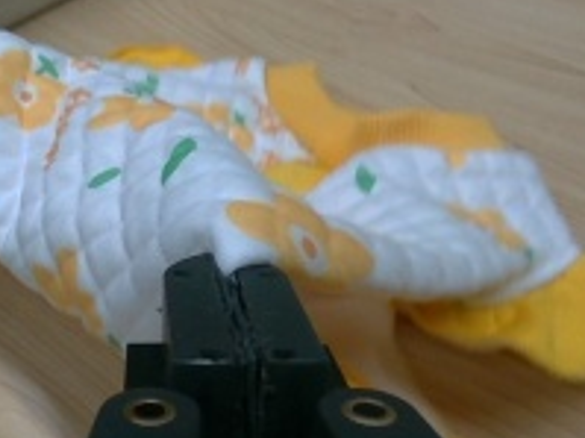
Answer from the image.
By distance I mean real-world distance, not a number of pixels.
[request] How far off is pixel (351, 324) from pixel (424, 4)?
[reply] 22.1cm
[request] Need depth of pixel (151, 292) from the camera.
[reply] 13.7cm
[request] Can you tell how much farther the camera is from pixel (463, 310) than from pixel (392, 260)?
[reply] 2.7cm
